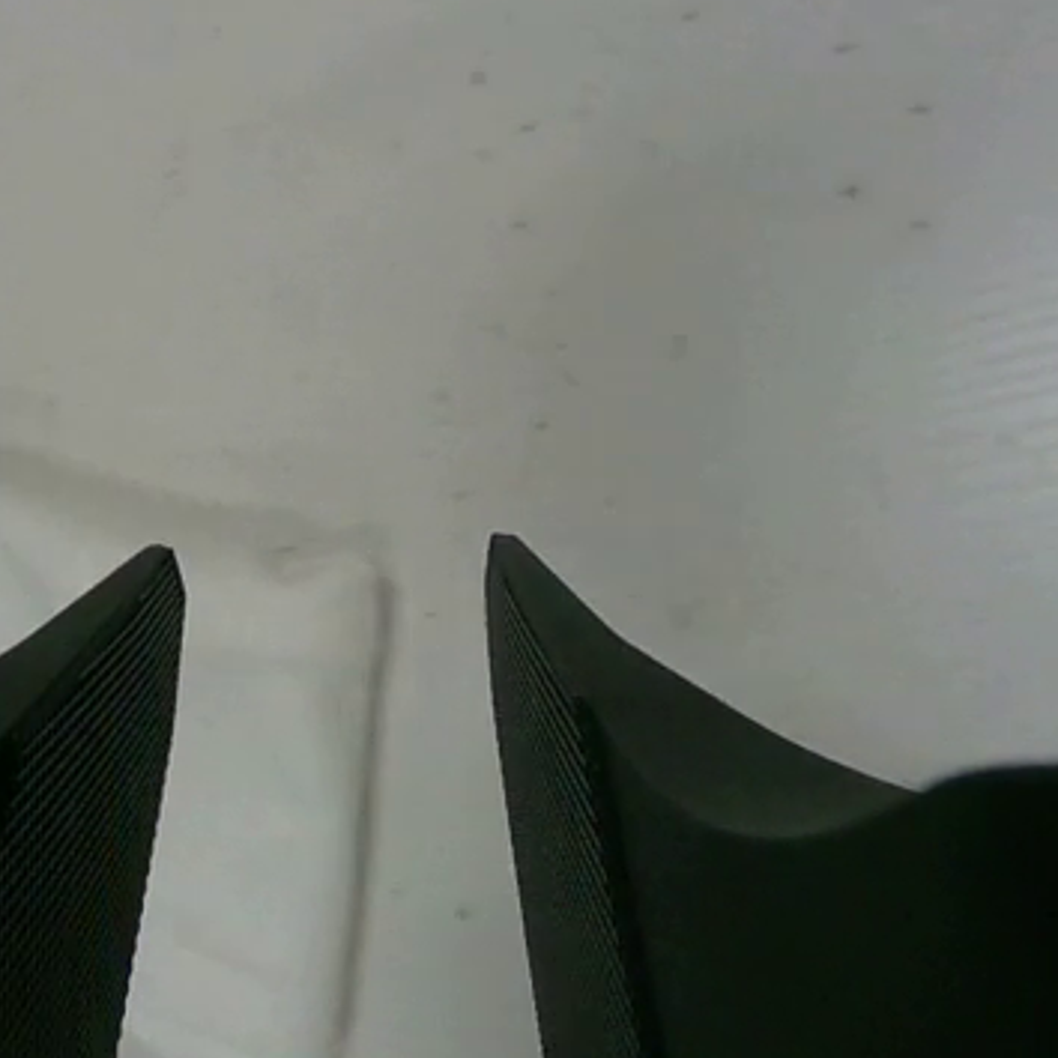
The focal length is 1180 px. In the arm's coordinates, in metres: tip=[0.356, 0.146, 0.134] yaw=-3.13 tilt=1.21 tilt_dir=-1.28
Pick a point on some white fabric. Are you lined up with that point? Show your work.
White fabric: pixel (240, 972)
Where the gripper would land if lowered straight down: (680, 617)
Gap right in the image: about -0.119 m
Gap up in the image: about -0.080 m
Image right, in the arm's axes = (cos(yaw), sin(yaw)) = (cos(-3.13), sin(-3.13)) = (-1.000, -0.012)
Image up, in the arm's axes = (-sin(yaw), cos(yaw)) = (0.012, -1.000)
Move = gap right * image right + gap up * image up = -0.119 * (-1.000, -0.012) + (-0.080) * (0.012, -1.000) = (0.118, 0.081) m
Target = tip + move = (0.356, 0.146) + (0.118, 0.081) = (0.474, 0.227) m
Length of the move = sqrt(0.118^2 + 0.081^2) = 0.143 m
Lined up (within 0.02 m)? 0.143 >= 0.02, so no
